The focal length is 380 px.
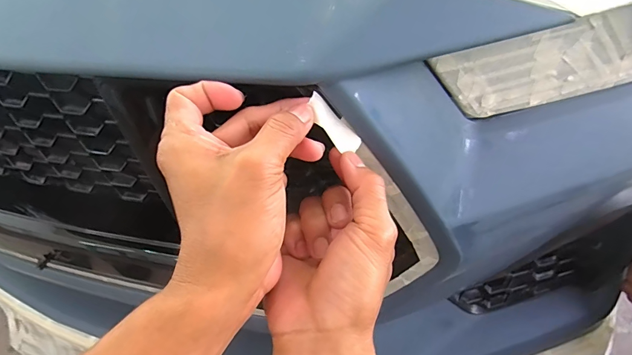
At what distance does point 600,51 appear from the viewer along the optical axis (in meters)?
0.32

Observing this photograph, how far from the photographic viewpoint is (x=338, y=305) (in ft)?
0.69

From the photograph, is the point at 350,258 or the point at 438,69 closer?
the point at 350,258

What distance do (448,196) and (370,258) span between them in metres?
0.12

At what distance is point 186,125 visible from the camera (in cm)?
21.3

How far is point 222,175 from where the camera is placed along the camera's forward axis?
19.5cm

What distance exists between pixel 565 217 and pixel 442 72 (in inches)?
8.76

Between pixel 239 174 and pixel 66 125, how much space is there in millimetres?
289

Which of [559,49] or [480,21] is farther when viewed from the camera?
[559,49]

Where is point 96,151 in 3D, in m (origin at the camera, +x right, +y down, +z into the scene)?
(-0.230, -0.028, 0.394)

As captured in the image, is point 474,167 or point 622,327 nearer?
point 474,167

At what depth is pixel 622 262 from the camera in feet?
1.82

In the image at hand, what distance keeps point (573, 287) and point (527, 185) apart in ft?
1.21

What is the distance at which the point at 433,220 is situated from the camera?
0.31 meters

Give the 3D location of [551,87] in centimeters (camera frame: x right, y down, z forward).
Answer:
(20.7, -8.0, 33.1)

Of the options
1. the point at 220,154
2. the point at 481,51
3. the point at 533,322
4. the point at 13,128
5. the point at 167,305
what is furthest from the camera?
the point at 533,322

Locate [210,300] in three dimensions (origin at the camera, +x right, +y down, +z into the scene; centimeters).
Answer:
(-5.2, 6.1, 18.5)

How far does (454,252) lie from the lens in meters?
0.33

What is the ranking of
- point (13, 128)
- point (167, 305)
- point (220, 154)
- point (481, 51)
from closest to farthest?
point (167, 305) → point (220, 154) → point (481, 51) → point (13, 128)

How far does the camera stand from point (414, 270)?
1.157 feet

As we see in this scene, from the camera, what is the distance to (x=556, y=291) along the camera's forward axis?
0.59 metres

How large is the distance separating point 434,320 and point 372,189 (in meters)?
0.37
